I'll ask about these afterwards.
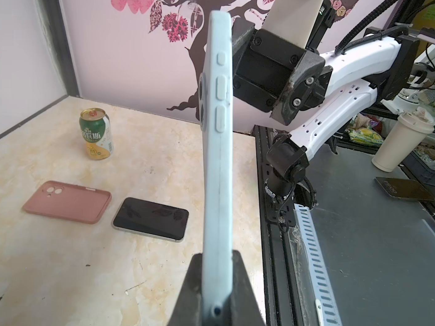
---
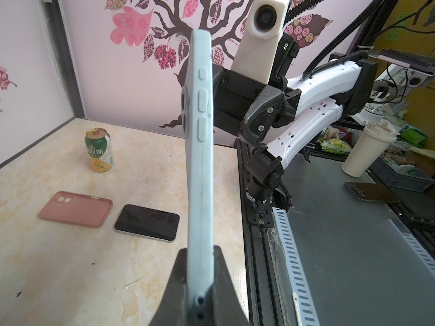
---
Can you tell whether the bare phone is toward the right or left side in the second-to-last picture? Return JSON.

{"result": "left"}

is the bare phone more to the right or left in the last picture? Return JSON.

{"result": "left"}

